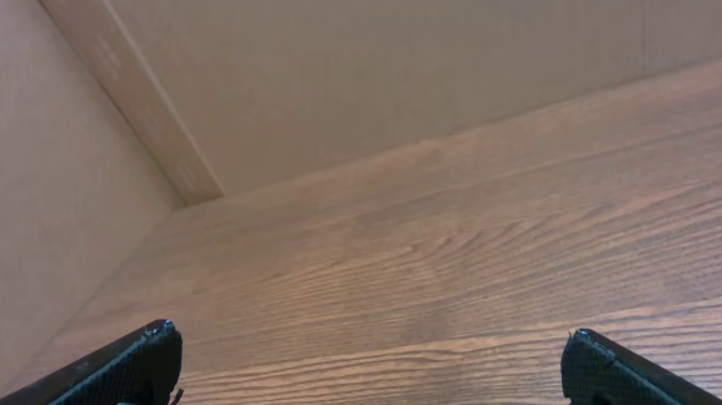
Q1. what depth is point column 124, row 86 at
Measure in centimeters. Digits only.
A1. 64.2

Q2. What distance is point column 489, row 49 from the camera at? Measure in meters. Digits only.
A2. 0.535

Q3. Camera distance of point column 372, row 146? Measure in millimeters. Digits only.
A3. 636

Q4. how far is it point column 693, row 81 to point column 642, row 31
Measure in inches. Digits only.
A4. 3.5

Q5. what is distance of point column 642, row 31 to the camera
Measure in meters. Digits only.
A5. 0.497

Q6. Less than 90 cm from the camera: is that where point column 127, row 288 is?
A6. Yes

